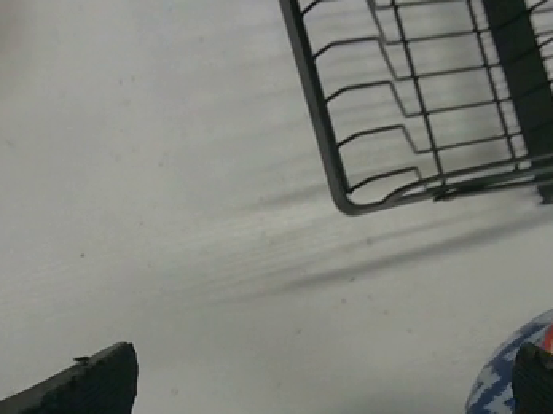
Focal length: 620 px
TCP to the rack at (488, 45) along tool axis: 0.358m
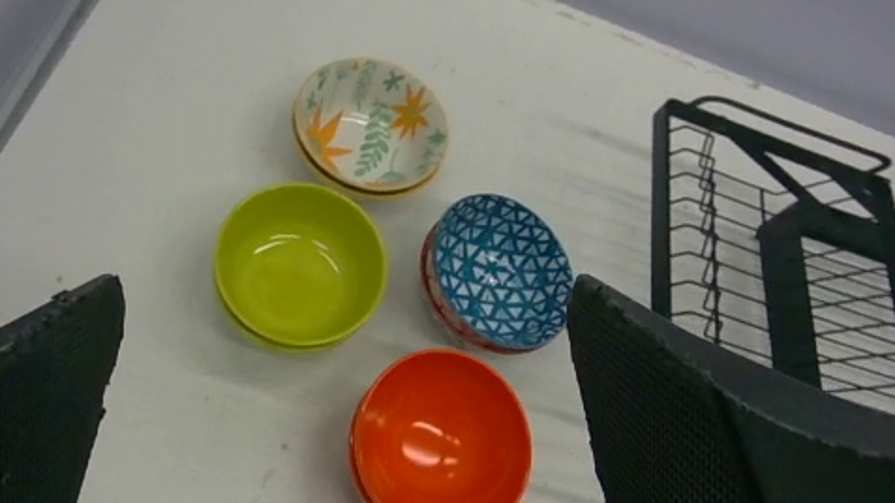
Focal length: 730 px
TCP to the blue patterned bowl at (501, 265) along tool axis: 0.262m
